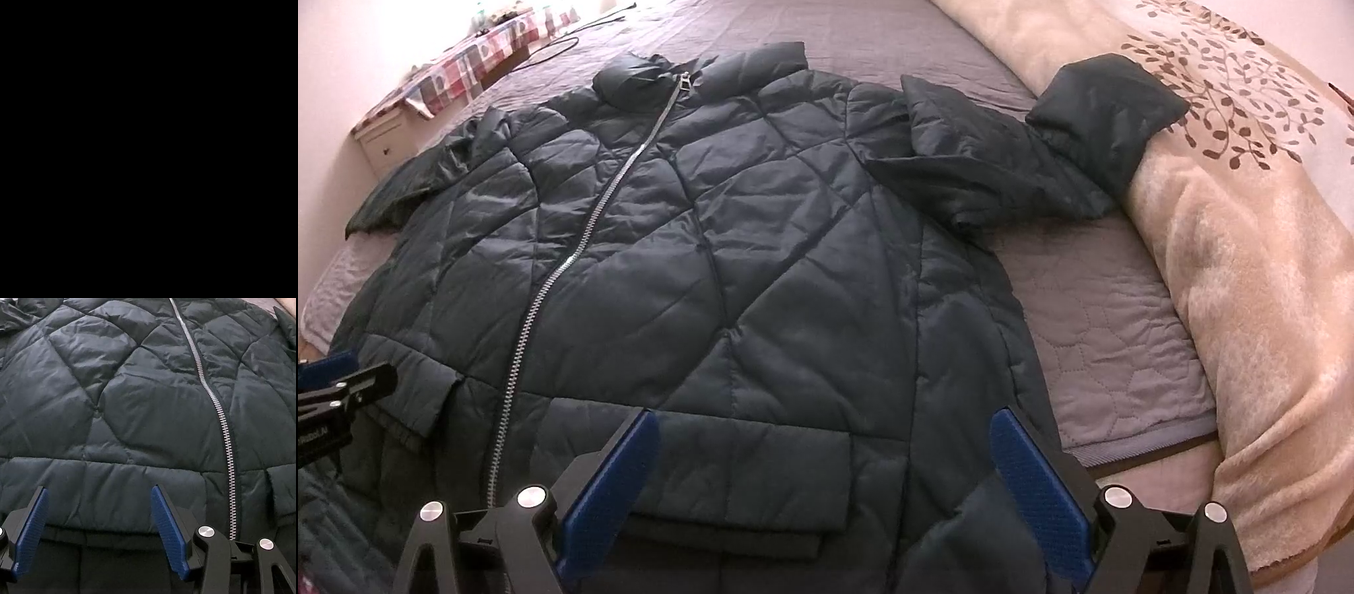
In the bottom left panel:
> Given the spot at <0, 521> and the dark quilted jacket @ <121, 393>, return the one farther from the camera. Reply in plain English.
It's the dark quilted jacket @ <121, 393>.
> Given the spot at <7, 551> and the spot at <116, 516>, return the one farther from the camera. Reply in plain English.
It's the spot at <116, 516>.
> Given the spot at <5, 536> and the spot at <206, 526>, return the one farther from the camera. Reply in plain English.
It's the spot at <206, 526>.
